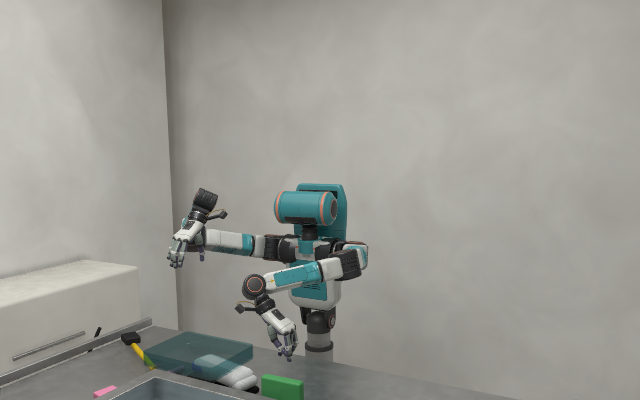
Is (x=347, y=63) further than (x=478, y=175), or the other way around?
(x=347, y=63)

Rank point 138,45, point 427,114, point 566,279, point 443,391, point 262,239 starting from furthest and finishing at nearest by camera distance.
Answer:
point 138,45, point 427,114, point 566,279, point 262,239, point 443,391

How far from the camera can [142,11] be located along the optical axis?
3.52 metres

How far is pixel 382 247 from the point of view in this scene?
3.23 meters

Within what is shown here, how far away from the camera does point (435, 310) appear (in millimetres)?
3111

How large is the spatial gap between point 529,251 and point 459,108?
802mm

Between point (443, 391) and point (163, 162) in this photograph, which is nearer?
point (443, 391)

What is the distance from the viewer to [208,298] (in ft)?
12.84

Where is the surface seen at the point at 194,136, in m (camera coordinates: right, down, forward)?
(-0.841, -0.426, 3.814)

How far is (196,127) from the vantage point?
3.80 meters

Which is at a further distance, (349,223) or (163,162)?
(163,162)

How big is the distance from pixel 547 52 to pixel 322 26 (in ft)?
4.06

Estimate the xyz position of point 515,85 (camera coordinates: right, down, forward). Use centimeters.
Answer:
(95.5, -55.9, 277.8)

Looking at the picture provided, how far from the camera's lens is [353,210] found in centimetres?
329.0

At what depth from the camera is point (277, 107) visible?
3.47m

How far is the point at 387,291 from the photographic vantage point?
3241mm

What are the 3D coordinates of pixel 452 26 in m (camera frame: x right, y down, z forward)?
(0.674, -0.883, 2.895)

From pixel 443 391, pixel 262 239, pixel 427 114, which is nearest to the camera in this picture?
pixel 443 391

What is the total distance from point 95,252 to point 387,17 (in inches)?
83.16

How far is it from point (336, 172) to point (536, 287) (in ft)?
4.09

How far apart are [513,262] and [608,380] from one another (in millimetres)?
696

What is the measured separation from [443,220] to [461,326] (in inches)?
22.74

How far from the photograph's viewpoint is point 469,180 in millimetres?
2940
